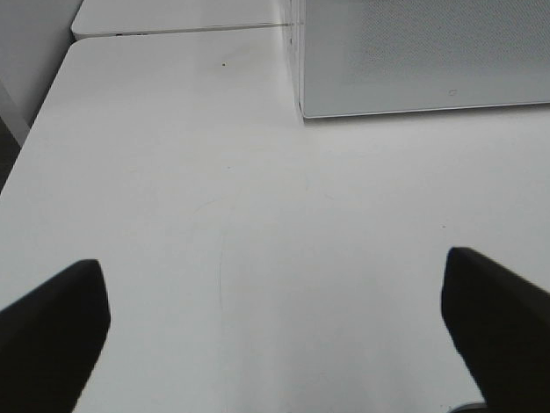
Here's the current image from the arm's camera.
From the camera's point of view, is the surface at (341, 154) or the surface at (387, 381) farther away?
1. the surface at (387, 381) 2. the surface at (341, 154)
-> 2
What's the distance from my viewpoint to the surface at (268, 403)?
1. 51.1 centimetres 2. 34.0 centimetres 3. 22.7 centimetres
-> 2
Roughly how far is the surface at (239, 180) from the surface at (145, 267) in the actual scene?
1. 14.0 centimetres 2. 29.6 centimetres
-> 1
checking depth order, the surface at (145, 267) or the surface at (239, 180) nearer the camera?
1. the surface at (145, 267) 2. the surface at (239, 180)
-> 1
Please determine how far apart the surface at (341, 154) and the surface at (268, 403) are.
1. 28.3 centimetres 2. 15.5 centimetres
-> 1
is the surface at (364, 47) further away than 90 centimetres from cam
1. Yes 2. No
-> 2
